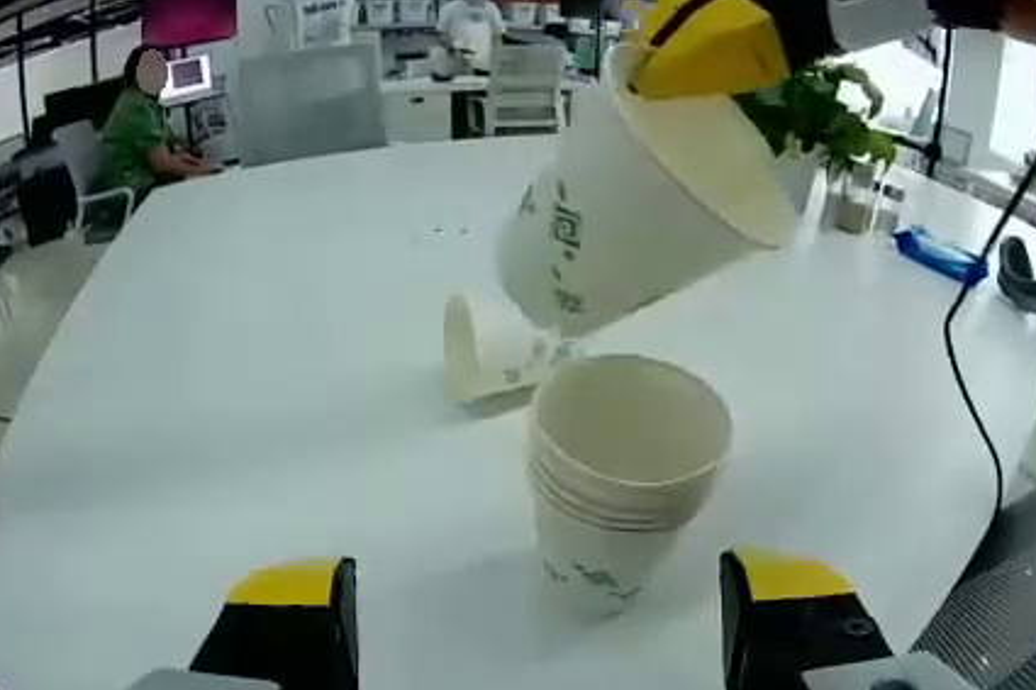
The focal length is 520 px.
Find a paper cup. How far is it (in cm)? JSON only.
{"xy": [659, 193], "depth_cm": 12.0}
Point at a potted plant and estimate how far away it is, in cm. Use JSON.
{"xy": [810, 128], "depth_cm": 71.6}
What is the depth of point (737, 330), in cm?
44.9
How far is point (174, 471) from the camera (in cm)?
26.6
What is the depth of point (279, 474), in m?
0.28
